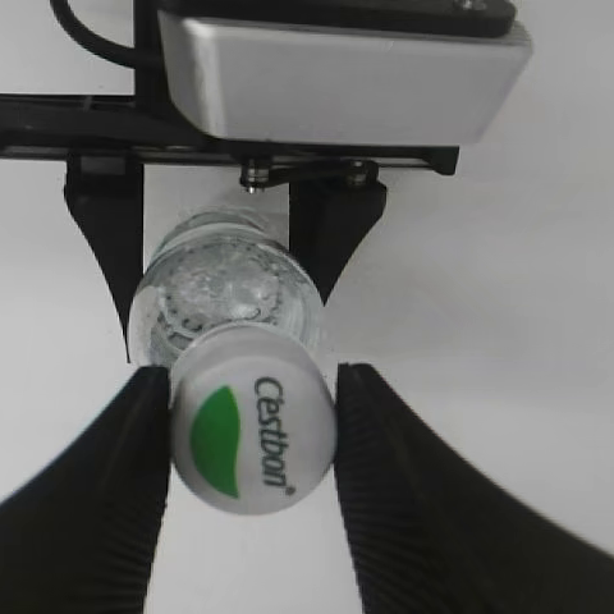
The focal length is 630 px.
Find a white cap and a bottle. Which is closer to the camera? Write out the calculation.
White cap: pixel (253, 409), depth ≈ 10.4 cm
Bottle: pixel (225, 310), depth ≈ 15.4 cm
Depths: 10.4 < 15.4
Closer to the camera: white cap
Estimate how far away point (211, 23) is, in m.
0.106
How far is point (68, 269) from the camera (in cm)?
27.6
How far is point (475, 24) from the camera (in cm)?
11.7
